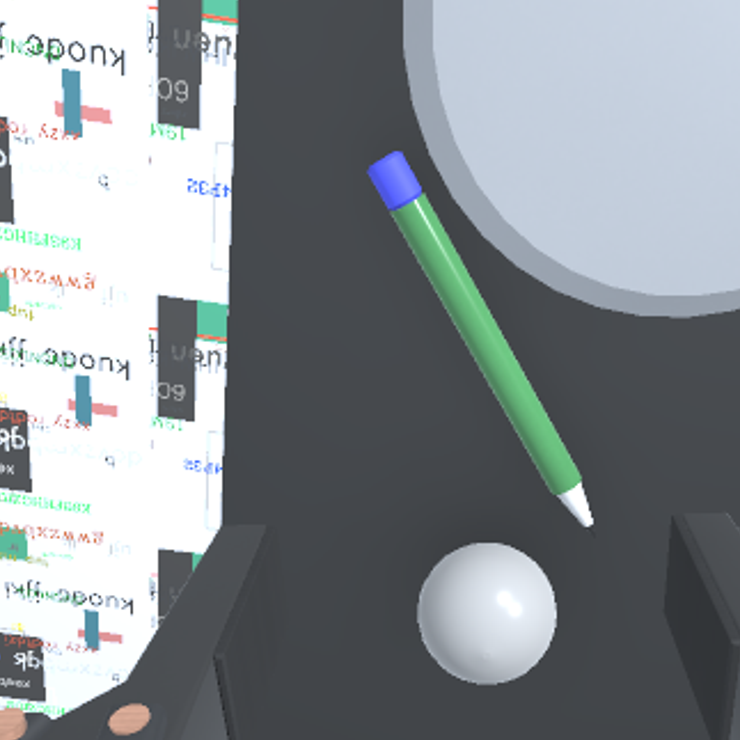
What would it take, sideways and vertically, for the arm to point at the can? Give it in inches. Format: JSON Count right and down as positive.
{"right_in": 1.1, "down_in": -3.0}
Is the spot at pixel (216, 337) found on the right side of the jaws from the camera's view? Format: JSON
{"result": false}
How far apart are the jaw tips and the spot at pixel (553, 512)? Give it in inches. Format: JSON
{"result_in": 4.0}
If the hand keeps moving straight where it points, how far until the fingertips are level with the pen? Give it in inches. Format: JSON
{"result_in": 3.3}
Is the ball beyond where the jaws end up after a 3.2 inches advance along their pointing direction? Format: JSON
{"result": false}
in the cam frame, jaws up or down toward the ball
Format: JSON
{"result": "down"}
